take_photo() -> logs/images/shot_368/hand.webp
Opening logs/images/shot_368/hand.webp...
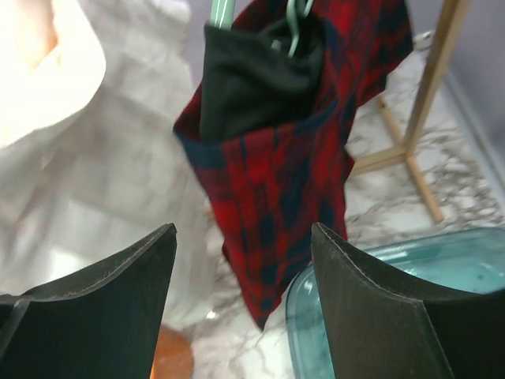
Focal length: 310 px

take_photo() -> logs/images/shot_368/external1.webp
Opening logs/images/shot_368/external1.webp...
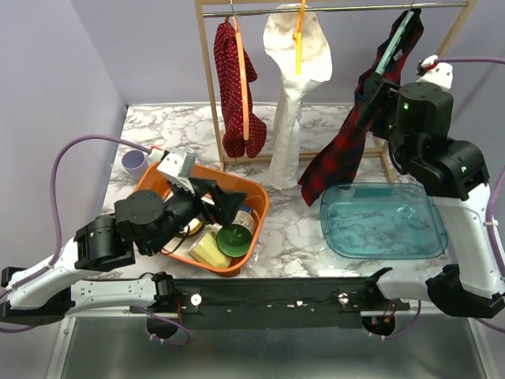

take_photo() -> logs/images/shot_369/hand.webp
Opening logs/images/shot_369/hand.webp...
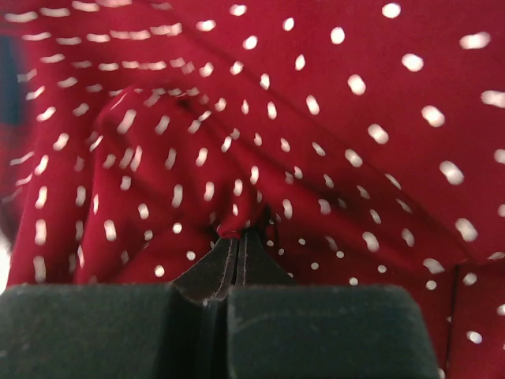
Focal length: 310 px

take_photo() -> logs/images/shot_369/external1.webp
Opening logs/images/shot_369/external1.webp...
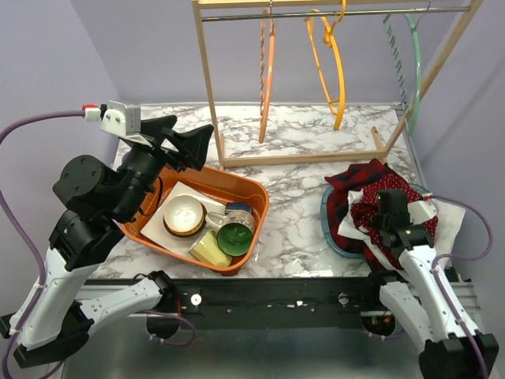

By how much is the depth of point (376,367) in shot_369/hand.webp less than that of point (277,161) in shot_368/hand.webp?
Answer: 167 millimeters
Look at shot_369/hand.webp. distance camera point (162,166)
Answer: 135 millimeters
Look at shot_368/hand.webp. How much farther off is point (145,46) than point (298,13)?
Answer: 116 millimeters
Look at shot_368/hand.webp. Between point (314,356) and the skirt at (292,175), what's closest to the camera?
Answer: the skirt at (292,175)
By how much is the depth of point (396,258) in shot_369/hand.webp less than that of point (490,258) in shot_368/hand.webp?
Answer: 354 millimeters
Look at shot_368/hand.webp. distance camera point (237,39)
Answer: 157 millimeters
